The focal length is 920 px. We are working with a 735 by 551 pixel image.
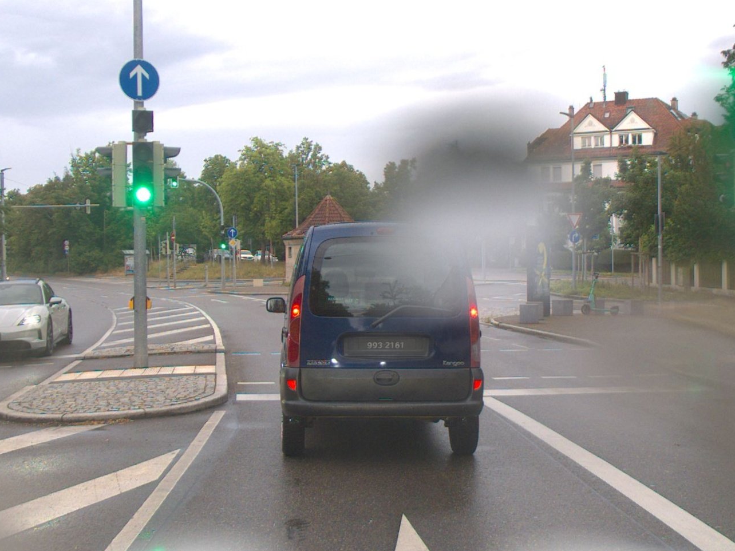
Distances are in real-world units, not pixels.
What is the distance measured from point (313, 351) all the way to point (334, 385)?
0.30 meters

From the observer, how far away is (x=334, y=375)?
6.97m

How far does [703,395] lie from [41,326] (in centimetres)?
1144

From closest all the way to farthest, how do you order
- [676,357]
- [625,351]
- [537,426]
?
[537,426] < [676,357] < [625,351]

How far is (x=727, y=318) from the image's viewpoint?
1937cm

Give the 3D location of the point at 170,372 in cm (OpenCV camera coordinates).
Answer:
(-279, 131, 1313)

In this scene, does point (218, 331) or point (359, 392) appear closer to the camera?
point (359, 392)

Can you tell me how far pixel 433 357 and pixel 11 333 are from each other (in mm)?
11541

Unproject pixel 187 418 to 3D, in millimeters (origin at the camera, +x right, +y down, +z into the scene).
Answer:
(-1809, 1371, 9326)

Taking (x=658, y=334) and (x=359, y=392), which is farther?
(x=658, y=334)

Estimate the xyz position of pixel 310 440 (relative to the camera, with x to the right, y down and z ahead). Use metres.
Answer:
(-0.46, 1.28, 7.53)

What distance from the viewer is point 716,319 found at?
18825 mm

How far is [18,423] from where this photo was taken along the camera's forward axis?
9388mm

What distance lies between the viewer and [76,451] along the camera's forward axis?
7889 millimetres

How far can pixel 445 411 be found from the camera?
701 centimetres

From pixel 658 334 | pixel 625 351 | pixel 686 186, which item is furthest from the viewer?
pixel 686 186

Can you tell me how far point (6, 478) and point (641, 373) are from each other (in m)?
9.02

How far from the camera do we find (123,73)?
44.3 feet

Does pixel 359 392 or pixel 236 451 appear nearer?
pixel 359 392

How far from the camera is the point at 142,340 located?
19.9m

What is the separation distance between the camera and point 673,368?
534 inches

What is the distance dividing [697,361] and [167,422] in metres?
8.75

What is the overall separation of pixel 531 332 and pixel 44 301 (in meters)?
10.5
